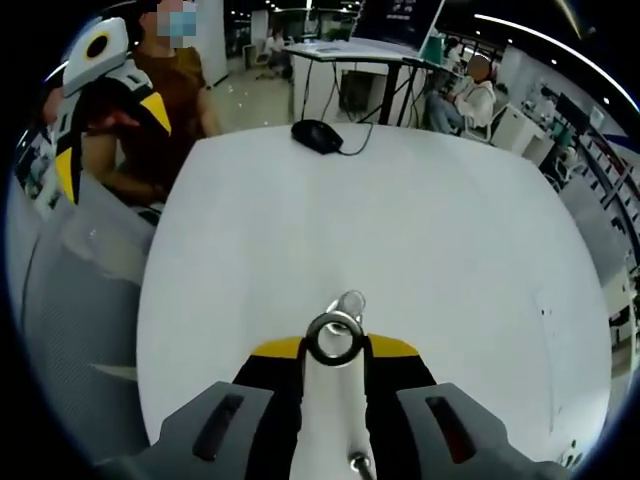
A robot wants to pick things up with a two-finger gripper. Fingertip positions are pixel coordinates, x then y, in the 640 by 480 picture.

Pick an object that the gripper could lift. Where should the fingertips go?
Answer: [[311, 150], [344, 141]]

